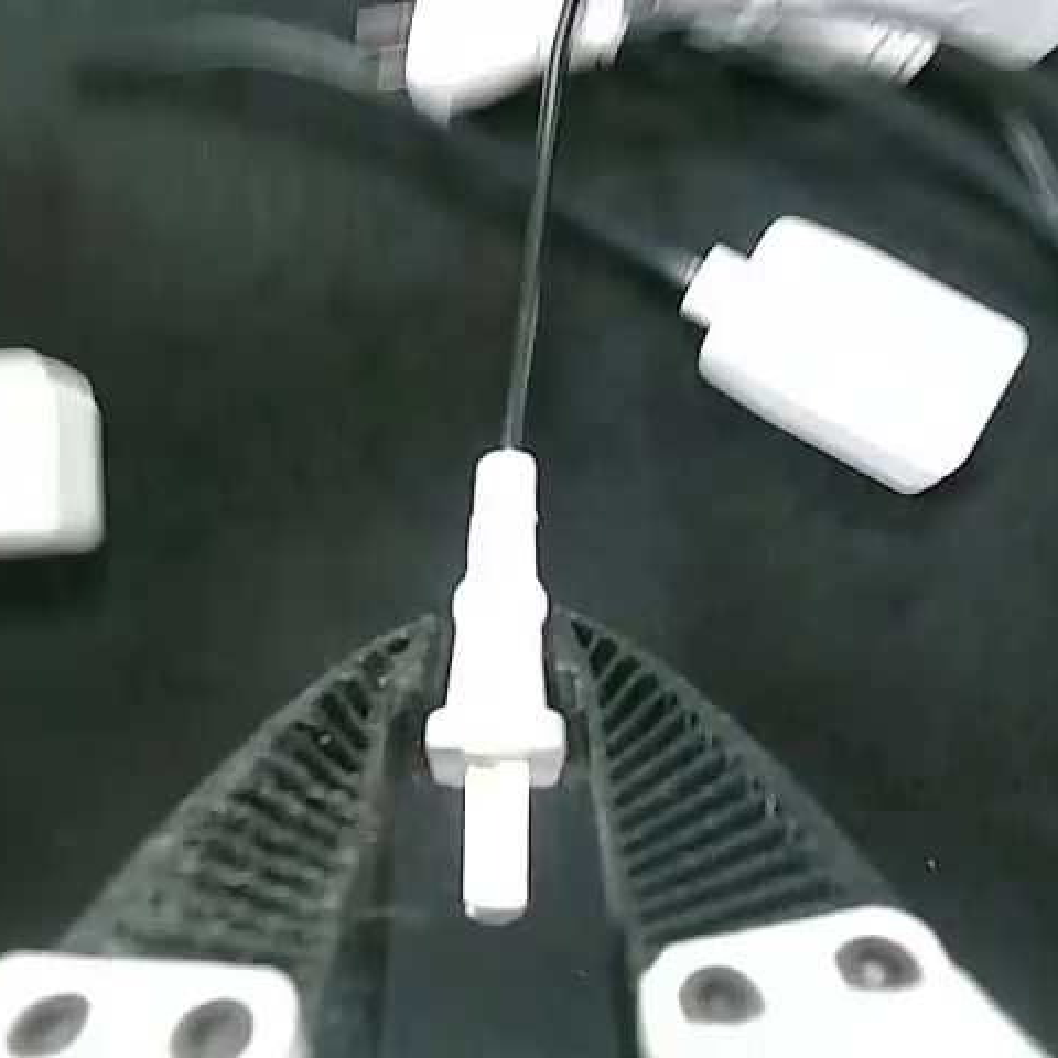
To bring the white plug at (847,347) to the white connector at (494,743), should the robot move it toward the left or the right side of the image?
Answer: left
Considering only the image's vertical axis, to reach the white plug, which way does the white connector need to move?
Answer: up
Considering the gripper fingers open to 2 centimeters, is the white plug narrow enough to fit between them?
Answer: no
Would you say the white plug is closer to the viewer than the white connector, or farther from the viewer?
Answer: farther
